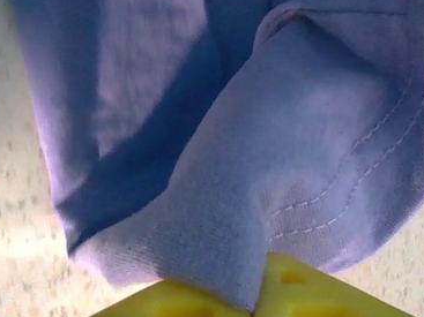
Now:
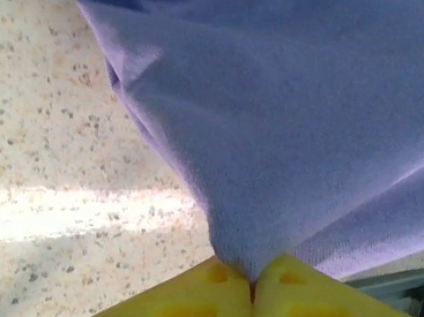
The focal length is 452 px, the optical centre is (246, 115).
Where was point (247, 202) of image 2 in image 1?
moved
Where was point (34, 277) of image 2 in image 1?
out of view
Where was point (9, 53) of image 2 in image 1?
out of view
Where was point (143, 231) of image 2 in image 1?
out of view
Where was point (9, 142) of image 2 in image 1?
out of view
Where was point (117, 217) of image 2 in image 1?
out of view
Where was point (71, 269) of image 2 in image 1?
out of view
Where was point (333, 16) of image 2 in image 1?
hidden
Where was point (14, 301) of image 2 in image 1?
out of view
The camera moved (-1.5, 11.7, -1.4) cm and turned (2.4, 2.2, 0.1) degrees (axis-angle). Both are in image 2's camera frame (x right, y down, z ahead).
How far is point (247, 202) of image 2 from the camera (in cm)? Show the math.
In image 1: it moved, so can't triangulate
Depth ~ 8.8 cm
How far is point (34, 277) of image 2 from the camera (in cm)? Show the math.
In image 1: out of view, so can't triangulate
Depth ~ 20.9 cm
